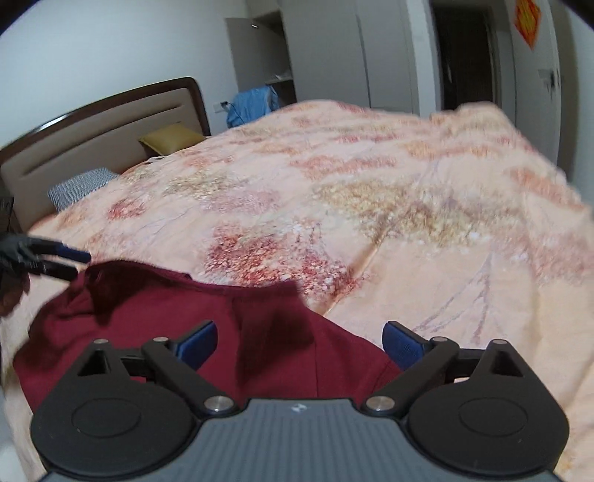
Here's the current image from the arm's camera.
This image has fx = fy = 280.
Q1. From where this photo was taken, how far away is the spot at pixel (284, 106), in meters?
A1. 2.819 meters.

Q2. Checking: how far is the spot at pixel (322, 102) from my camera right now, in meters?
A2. 1.459 meters.

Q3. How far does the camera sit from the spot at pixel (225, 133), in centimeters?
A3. 135.5 centimeters.

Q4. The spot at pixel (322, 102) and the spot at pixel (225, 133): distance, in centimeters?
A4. 60.3 centimeters.

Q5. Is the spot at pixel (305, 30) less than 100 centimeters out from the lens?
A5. No.

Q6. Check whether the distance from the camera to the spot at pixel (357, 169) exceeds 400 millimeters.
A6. Yes.

